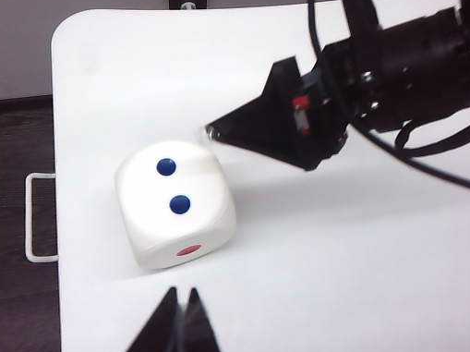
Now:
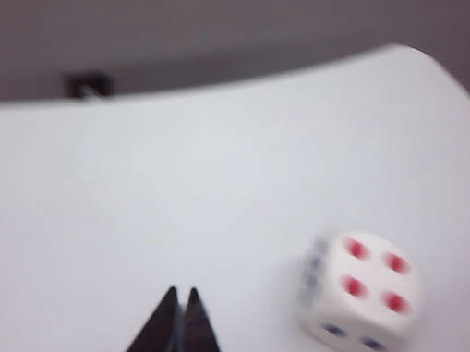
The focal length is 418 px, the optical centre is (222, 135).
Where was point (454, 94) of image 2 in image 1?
out of view
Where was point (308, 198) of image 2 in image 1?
hidden
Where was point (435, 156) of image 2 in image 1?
out of view
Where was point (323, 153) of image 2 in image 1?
hidden
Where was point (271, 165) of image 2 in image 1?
hidden
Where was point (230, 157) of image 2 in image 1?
hidden
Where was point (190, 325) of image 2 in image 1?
on the gripper
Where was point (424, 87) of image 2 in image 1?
out of view
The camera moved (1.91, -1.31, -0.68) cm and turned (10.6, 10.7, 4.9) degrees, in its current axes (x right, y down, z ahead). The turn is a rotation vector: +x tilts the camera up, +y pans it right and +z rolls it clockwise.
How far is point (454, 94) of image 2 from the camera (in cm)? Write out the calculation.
Same point in image 1: out of view, so can't triangulate
Estimated depth ~ 65.6 cm
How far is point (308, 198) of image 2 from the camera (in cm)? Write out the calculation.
Same point in image 1: hidden, so can't triangulate
Estimated depth ~ 48.1 cm
